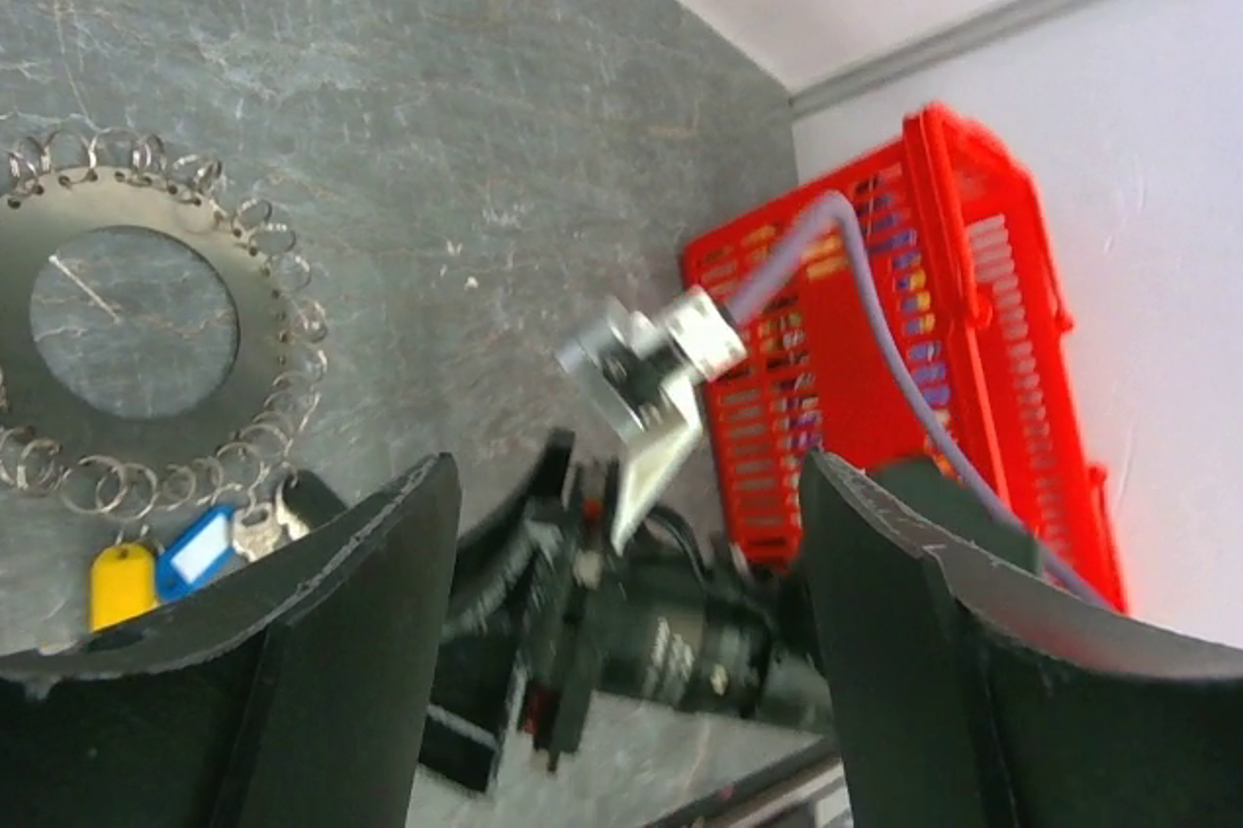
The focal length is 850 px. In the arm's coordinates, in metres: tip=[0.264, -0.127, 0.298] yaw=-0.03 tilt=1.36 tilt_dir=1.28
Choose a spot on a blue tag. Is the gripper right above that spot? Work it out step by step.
Blue tag: at (190, 562)
Going straight down, the gripper lands at: (41, 579)
Gap right in the picture ≈ 0.054 m
Gap up in the picture ≈ 0.012 m
Picture right, in the arm's axes = (cos(yaw), sin(yaw)) = (cos(-0.03), sin(-0.03)) = (1.000, -0.030)
Picture up, in the arm's axes = (-sin(yaw), cos(yaw)) = (0.030, 1.000)
Move = gap right * picture right + gap up * picture up = 0.054 * (1.000, -0.030) + 0.012 * (0.030, 1.000) = (0.054, 0.010) m
Goal = tip + move = (0.264, -0.127) + (0.054, 0.010) = (0.318, -0.117) m
Distance to move = sqrt(0.054^2 + 0.010^2) = 0.055 m
Lined up (within 0.02 m)? 0.055 >= 0.02, so no
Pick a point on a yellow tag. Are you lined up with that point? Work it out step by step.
Yellow tag: at (122, 572)
Going straight down, the gripper lands at: (41, 579)
Gap right in the picture ≈ 0.026 m
Gap up in the picture ≈ 0.005 m
Picture right, in the arm's axes = (cos(yaw), sin(yaw)) = (cos(-0.03), sin(-0.03)) = (1.000, -0.030)
Picture up, in the arm's axes = (-sin(yaw), cos(yaw)) = (0.030, 1.000)
Move = gap right * picture right + gap up * picture up = 0.026 * (1.000, -0.030) + 0.005 * (0.030, 1.000) = (0.026, 0.004) m
Goal = tip + move = (0.264, -0.127) + (0.026, 0.004) = (0.290, -0.123) m
Distance to move = sqrt(0.026^2 + 0.004^2) = 0.026 m
Lined up (within 0.02 m)? 0.026 >= 0.02, so no
